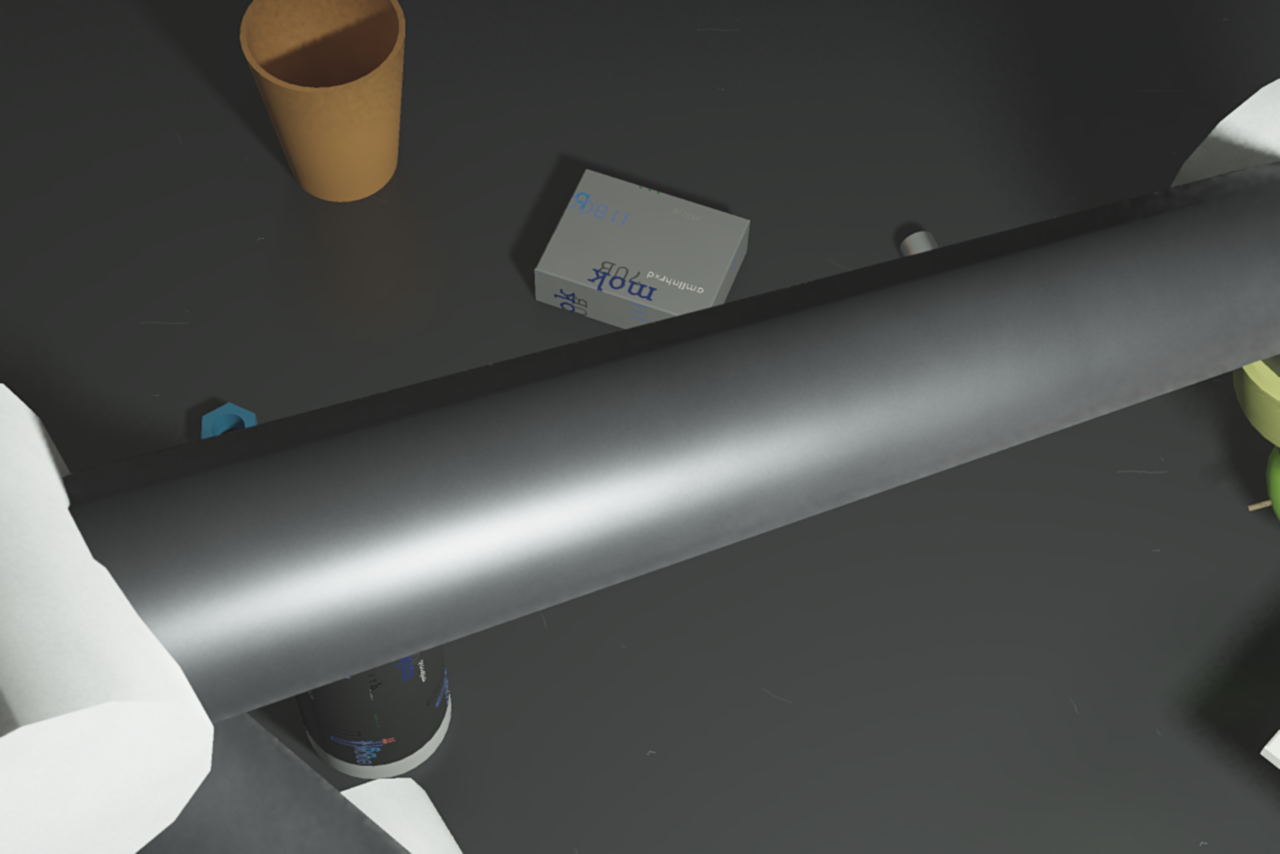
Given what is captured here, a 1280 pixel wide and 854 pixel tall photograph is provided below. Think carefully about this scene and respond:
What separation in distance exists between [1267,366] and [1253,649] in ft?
0.898

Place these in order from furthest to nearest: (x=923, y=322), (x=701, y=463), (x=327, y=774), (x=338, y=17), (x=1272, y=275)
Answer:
(x=338, y=17)
(x=327, y=774)
(x=1272, y=275)
(x=923, y=322)
(x=701, y=463)

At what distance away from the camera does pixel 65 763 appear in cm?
38.1

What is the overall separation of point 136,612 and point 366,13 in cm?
70.6

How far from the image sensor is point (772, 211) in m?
1.102

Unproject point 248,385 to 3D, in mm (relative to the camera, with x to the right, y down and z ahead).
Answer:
(-197, -21, 1038)

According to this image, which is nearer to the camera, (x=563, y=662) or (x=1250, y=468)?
(x=563, y=662)

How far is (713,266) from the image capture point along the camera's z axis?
1047 mm

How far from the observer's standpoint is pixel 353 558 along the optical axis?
16.96 inches

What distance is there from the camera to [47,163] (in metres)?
1.110

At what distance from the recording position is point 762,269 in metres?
1.082

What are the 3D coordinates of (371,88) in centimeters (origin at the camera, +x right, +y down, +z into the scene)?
(-13.2, -16.7, 101.9)

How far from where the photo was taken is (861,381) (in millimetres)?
514

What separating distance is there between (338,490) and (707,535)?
10.3 cm

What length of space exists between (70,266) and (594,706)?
14.54 inches

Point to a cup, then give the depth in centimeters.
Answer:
[336,121], 103.1 centimeters

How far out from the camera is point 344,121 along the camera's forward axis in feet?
3.388

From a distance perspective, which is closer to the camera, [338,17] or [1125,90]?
[338,17]
